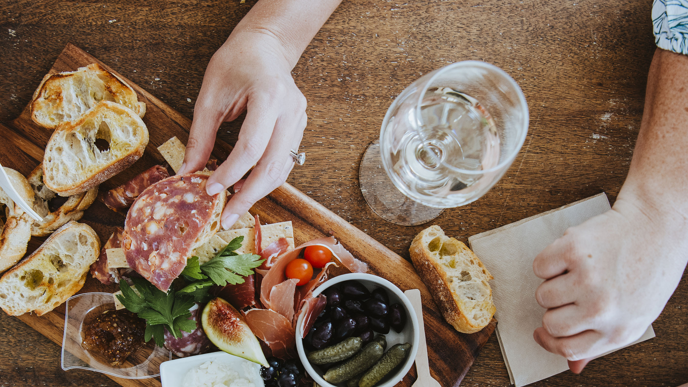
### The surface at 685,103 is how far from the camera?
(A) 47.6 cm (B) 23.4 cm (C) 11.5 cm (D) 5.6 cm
(A) 47.6 cm

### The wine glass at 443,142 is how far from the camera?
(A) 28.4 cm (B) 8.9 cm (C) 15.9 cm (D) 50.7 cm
(D) 50.7 cm

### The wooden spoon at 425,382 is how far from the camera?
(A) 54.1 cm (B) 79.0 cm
(A) 54.1 cm

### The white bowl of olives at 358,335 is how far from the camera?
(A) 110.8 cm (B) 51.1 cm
(B) 51.1 cm

